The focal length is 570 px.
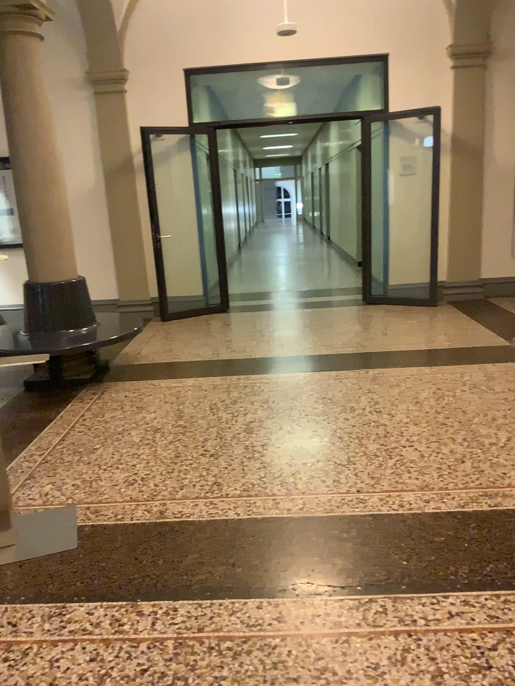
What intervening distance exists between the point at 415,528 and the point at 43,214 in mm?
3743

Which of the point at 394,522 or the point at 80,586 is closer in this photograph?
the point at 80,586

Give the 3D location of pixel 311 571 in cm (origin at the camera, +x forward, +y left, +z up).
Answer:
(224, -22, -93)

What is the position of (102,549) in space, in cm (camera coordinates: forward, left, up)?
(247, 67, -93)

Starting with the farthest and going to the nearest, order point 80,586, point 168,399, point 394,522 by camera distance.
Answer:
1. point 168,399
2. point 394,522
3. point 80,586

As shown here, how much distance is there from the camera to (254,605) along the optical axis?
208 centimetres

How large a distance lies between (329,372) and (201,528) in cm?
229

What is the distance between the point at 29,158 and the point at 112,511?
3.07 meters

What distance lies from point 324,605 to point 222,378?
9.00 ft

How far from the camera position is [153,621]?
6.65 feet

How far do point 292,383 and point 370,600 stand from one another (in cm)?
247

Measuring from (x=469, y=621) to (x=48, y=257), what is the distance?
407 cm

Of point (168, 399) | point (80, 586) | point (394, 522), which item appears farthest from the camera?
point (168, 399)

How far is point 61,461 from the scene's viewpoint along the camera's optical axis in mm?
3361

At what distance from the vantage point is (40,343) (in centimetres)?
468

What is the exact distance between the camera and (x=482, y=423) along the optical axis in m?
3.49

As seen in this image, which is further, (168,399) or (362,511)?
(168,399)

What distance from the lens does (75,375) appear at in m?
4.80

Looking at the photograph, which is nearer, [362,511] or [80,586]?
[80,586]

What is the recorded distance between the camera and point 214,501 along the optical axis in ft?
9.25

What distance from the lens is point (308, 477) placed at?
300cm

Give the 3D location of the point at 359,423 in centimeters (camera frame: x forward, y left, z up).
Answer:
(364, -66, -56)

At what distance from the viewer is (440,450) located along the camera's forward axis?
3195 millimetres
